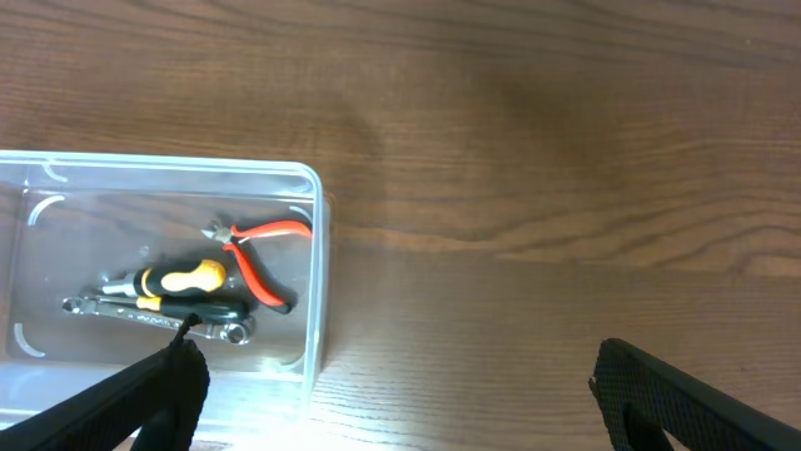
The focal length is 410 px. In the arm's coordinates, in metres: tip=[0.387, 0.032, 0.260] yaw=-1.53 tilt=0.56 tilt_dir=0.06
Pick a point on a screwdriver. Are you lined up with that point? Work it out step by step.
Screwdriver: at (188, 277)
Going straight down, the gripper lands at: (403, 302)
Offset right in the image ~ -0.182 m
Offset up in the image ~ 0.021 m
Image right, in the arm's axes = (cos(yaw), sin(yaw)) = (cos(-1.53), sin(-1.53)) = (0.041, -0.999)
Image up, in the arm's axes = (-sin(yaw), cos(yaw)) = (0.999, 0.041)
Move = offset right * image right + offset up * image up = -0.182 * (0.041, -0.999) + 0.021 * (0.999, 0.041) = (0.014, 0.183) m
New position = tip + move = (0.387, 0.032) + (0.014, 0.183) = (0.401, 0.215) m
Length of the move = sqrt(0.014**2 + 0.183**2) = 0.184 m
Lined up (within 0.02 m)? 0.184 >= 0.02, so no
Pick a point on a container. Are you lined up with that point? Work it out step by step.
Container: at (107, 213)
Going straight down, the gripper lands at: (403, 302)
Offset right in the image ~ -0.277 m
Offset up in the image ~ 0.079 m
Image right, in the arm's axes = (cos(yaw), sin(yaw)) = (cos(-1.53), sin(-1.53)) = (0.041, -0.999)
Image up, in the arm's axes = (-sin(yaw), cos(yaw)) = (0.999, 0.041)
Move = offset right * image right + offset up * image up = -0.277 * (0.041, -0.999) + 0.079 * (0.999, 0.041) = (0.068, 0.280) m
New position = tip + move = (0.387, 0.032) + (0.068, 0.280) = (0.455, 0.312) m
Length of the move = sqrt(0.068**2 + 0.280**2) = 0.288 m
Lined up (within 0.02 m)? 0.288 >= 0.02, so no
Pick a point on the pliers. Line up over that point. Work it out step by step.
Pliers: at (223, 233)
Going straight down, the gripper lands at: (403, 302)
Offset right in the image ~ -0.164 m
Offset up in the image ~ 0.061 m
Image right, in the arm's axes = (cos(yaw), sin(yaw)) = (cos(-1.53), sin(-1.53)) = (0.041, -0.999)
Image up, in the arm's axes = (-sin(yaw), cos(yaw)) = (0.999, 0.041)
Move = offset right * image right + offset up * image up = -0.164 * (0.041, -0.999) + 0.061 * (0.999, 0.041) = (0.054, 0.166) m
New position = tip + move = (0.387, 0.032) + (0.054, 0.166) = (0.441, 0.198) m
Length of the move = sqrt(0.054**2 + 0.166**2) = 0.175 m
Already lined up (within 0.02 m)? 0.175 >= 0.02, so no
